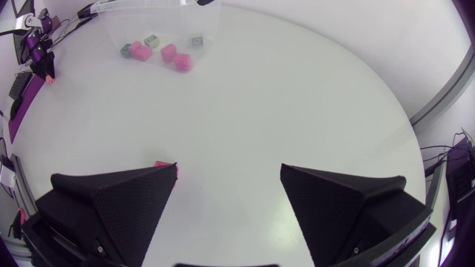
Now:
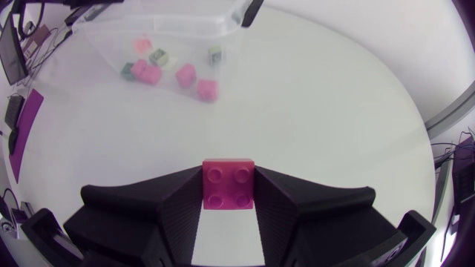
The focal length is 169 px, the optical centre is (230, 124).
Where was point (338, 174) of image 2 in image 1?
[297, 139]
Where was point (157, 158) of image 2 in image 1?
[135, 111]
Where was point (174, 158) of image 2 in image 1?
[148, 111]
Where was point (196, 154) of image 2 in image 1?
[166, 108]
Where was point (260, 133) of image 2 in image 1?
[221, 97]
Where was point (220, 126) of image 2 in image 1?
[189, 90]
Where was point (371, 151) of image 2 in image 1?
[338, 126]
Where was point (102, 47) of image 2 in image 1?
[110, 27]
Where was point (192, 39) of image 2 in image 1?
[167, 13]
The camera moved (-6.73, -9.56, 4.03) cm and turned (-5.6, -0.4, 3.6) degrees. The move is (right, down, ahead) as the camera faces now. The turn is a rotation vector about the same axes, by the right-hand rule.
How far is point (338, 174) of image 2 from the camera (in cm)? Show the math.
Same point in image 1: (297, 139)
Lens distortion: too large to triangulate
Depth ≈ 24.0 cm
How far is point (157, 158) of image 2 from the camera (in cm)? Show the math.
Same point in image 1: (135, 111)
Lens distortion: too large to triangulate
Depth ≈ 24.6 cm
